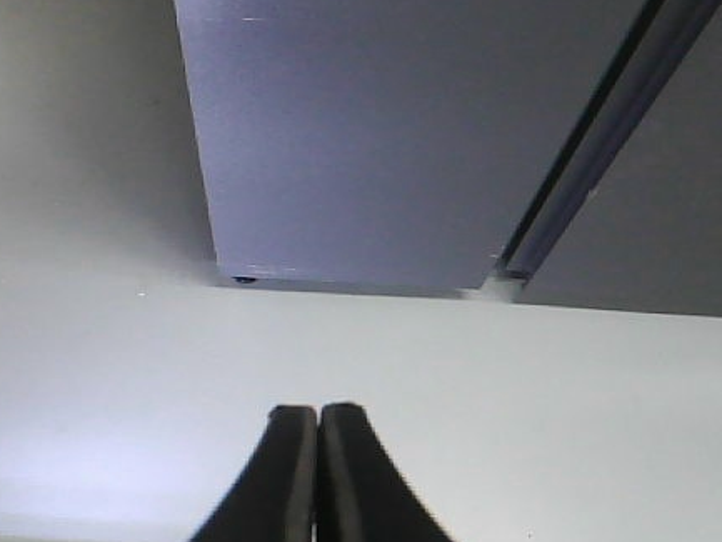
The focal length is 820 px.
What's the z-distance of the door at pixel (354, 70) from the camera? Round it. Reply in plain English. The z-distance from the camera to the door at pixel (354, 70) is 70 centimeters.
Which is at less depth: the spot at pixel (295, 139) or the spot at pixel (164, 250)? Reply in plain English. Of the spot at pixel (295, 139) and the spot at pixel (164, 250), nearest the camera position is the spot at pixel (295, 139).
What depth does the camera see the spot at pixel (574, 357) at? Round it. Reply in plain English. In camera coordinates, the spot at pixel (574, 357) has a depth of 111 centimeters.
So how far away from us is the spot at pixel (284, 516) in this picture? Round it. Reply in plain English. The distance between the lens and the spot at pixel (284, 516) is 8 centimeters.
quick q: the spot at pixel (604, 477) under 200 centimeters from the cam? yes
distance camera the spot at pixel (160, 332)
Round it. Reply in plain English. The range from the camera to the spot at pixel (160, 332) is 109 centimeters.
